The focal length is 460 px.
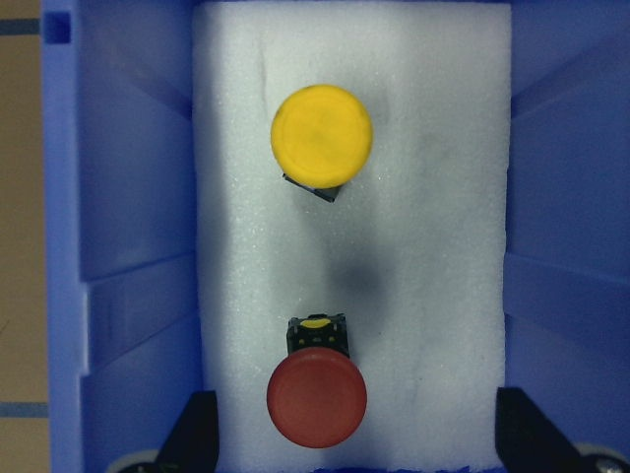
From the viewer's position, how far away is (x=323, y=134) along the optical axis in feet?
0.557

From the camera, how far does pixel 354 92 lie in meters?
0.247

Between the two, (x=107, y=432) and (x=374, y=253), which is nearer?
(x=107, y=432)

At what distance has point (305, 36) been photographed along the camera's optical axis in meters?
0.247

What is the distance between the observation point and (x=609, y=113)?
165mm

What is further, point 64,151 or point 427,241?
point 427,241

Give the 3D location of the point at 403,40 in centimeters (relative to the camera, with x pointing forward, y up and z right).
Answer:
(24.6, 10.6, 4.6)

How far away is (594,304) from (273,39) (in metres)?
0.199

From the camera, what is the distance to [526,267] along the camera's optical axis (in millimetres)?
224

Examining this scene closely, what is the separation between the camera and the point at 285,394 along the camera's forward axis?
17.3 cm

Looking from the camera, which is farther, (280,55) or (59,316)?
(280,55)

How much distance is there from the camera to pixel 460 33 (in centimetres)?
24.6

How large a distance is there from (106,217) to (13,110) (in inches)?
7.11

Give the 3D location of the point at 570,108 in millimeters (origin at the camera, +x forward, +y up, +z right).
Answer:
(191, 54, 106)

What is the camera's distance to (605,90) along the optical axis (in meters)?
0.167

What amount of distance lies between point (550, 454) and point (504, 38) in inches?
8.41

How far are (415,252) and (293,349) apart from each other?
0.286 ft

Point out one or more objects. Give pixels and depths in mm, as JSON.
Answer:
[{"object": "yellow button", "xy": [322, 133], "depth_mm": 170}, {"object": "red button", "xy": [317, 397], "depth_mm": 173}]
